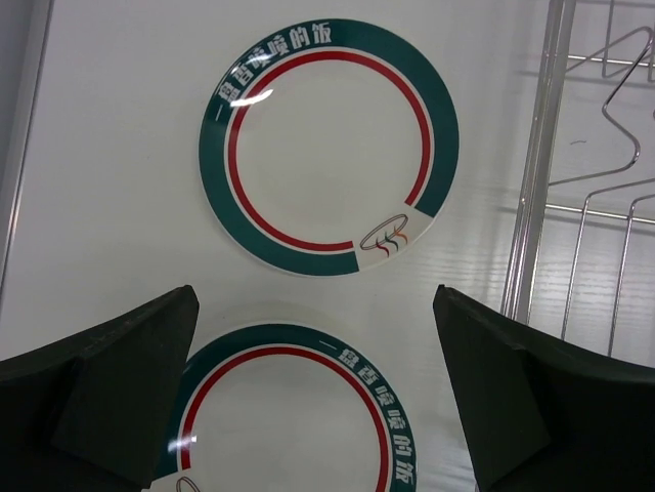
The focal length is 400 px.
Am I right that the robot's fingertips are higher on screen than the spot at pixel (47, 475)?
Yep.
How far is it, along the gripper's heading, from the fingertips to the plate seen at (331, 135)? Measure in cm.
19
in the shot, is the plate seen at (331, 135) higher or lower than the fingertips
Higher.
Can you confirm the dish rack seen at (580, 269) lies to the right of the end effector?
Yep.
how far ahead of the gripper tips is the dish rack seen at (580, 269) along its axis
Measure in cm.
9
